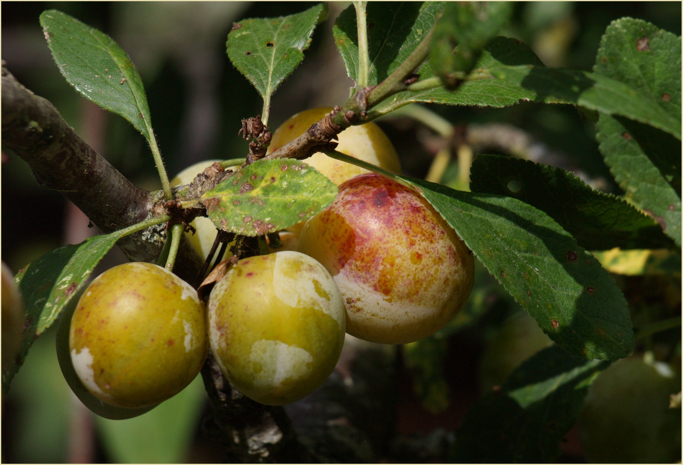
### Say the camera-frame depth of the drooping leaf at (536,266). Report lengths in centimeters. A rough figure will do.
approx. 15 centimeters

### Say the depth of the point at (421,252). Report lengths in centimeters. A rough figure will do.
approx. 14 centimeters

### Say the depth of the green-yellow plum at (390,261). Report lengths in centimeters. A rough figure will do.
approx. 14 centimeters

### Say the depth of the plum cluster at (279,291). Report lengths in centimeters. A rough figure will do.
approx. 13 centimeters

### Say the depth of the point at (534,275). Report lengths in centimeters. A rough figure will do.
approx. 15 centimeters

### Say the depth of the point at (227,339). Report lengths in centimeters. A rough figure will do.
approx. 13 centimeters

